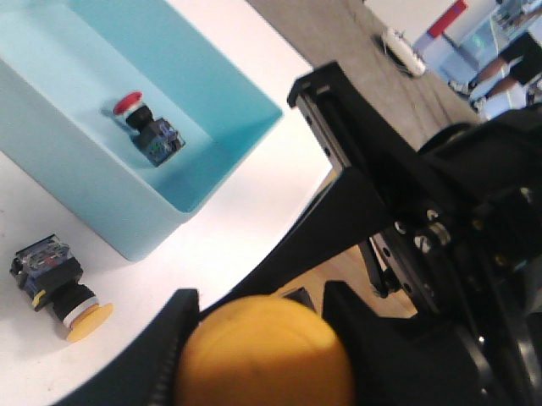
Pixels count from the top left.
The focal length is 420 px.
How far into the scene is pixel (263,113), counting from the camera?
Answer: About 52.8 cm.
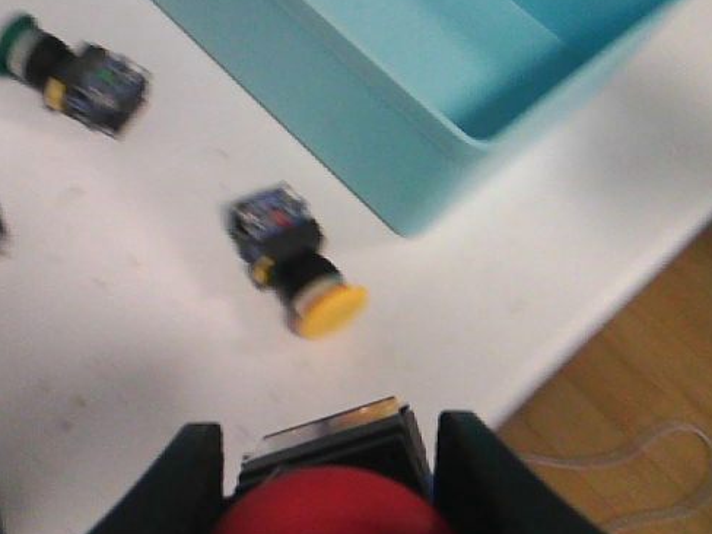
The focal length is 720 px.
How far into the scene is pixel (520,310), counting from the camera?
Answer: About 40.8 cm.
